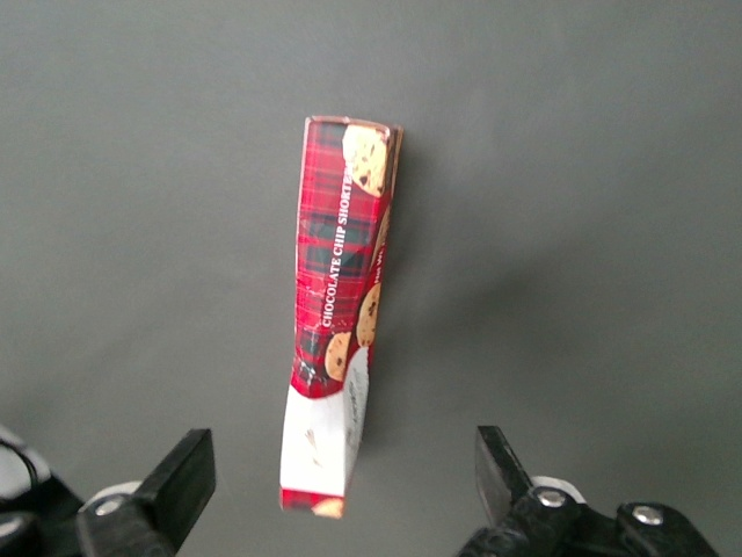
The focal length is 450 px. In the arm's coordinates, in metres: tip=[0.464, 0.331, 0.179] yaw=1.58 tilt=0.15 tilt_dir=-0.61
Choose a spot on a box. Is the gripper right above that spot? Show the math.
Box: at (339, 290)
Where the gripper would land: (371, 308)
Error right in the picture ≈ -0.016 m
Error up in the picture ≈ 0.021 m
Picture right, in the arm's axes = (cos(yaw), sin(yaw)) = (cos(1.58), sin(1.58)) = (-0.009, 1.000)
Picture up, in the arm's axes = (-sin(yaw), cos(yaw)) = (-1.000, -0.009)
Move = error right * picture right + error up * picture up = -0.016 * (-0.009, 1.000) + 0.021 * (-1.000, -0.009) = (-0.021, -0.016) m
New position = tip + move = (0.464, 0.331) + (-0.021, -0.016) = (0.443, 0.315) m
Length of the move = sqrt((-0.021)^2 + (-0.016)^2) = 0.026 m
Lined up (within 0.02 m)? 0.026 >= 0.02, so no
